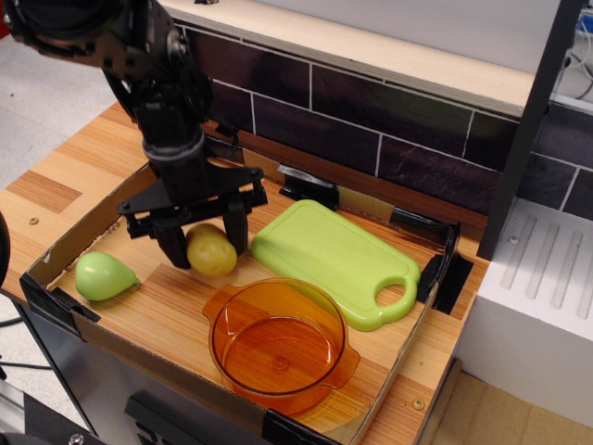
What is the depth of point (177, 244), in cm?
40.6
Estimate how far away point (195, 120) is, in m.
0.35
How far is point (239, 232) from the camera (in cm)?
41.4
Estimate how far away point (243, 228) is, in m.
0.41
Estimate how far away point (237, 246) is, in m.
0.42
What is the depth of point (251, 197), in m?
0.41
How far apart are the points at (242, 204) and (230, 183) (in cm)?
1.8
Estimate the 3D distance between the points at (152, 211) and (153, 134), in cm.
7.0
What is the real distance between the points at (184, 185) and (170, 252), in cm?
6.1
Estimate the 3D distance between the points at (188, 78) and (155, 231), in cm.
11.8
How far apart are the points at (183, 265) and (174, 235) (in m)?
0.04
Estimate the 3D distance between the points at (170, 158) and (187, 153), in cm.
1.1
